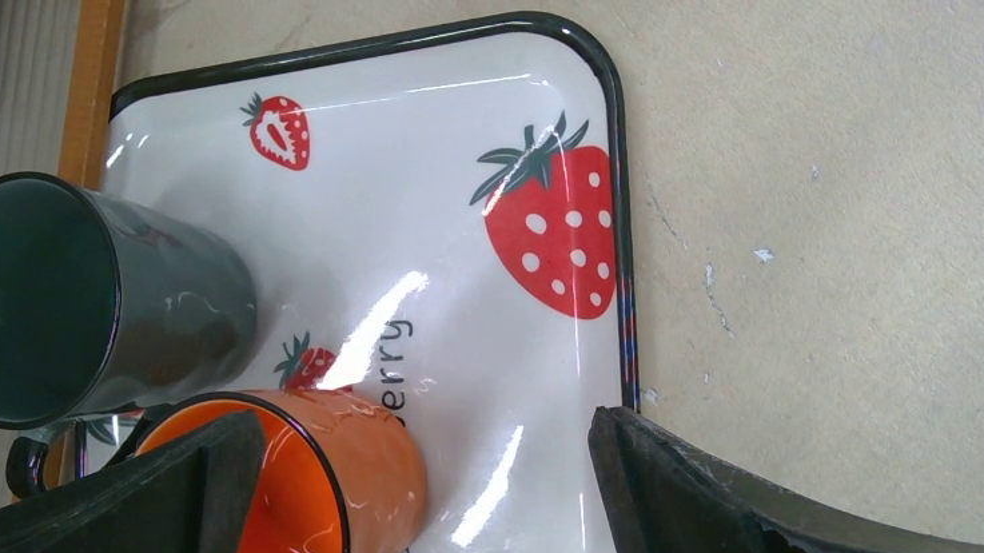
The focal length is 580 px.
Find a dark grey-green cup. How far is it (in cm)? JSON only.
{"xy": [90, 297], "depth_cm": 26.7}
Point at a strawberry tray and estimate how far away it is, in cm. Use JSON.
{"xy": [401, 163], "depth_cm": 25.9}
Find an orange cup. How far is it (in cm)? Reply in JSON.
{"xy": [314, 530], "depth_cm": 25.0}
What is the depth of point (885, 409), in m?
0.212
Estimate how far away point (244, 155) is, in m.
0.279
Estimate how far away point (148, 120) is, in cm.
28.5
